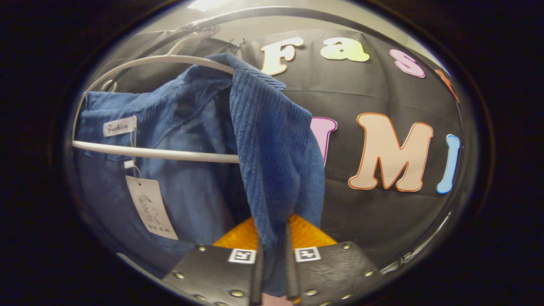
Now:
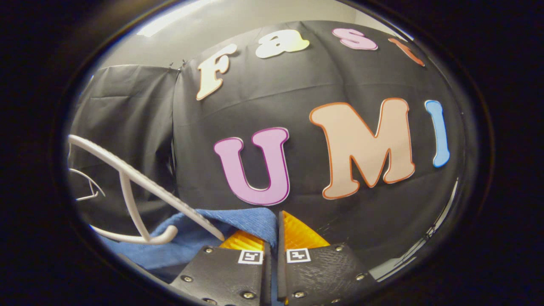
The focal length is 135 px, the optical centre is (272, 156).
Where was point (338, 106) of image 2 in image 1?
[380, 117]
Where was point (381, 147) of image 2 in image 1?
[402, 159]
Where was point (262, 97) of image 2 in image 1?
[322, 91]
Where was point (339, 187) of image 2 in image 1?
[362, 180]
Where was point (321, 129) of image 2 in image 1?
[363, 130]
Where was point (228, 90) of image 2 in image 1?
[291, 76]
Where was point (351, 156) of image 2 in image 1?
[378, 158]
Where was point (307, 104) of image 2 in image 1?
[357, 108]
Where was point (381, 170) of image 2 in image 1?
[396, 176]
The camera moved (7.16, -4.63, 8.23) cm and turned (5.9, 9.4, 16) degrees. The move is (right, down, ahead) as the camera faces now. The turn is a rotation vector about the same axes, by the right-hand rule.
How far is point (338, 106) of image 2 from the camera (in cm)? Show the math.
Match in image 1: (380, 117)
Lens distortion: too large to triangulate
Depth by eye ≈ 31.0 cm
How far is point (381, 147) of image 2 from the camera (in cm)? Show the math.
Match in image 1: (402, 159)
Lens distortion: too large to triangulate
Depth by eye ≈ 29.8 cm
